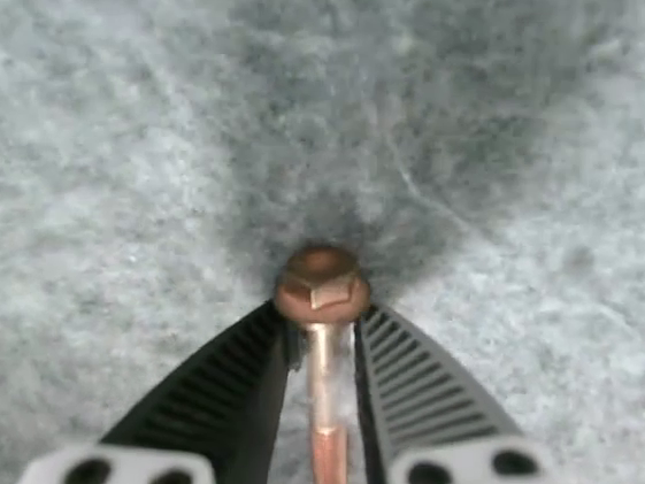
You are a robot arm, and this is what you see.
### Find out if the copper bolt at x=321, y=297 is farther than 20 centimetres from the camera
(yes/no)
no

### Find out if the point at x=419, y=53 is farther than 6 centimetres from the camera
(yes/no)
yes

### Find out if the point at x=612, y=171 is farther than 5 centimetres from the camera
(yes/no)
yes

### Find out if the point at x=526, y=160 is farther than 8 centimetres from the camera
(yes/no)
yes

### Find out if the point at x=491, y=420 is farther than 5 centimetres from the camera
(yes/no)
yes

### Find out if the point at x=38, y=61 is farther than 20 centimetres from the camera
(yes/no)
no

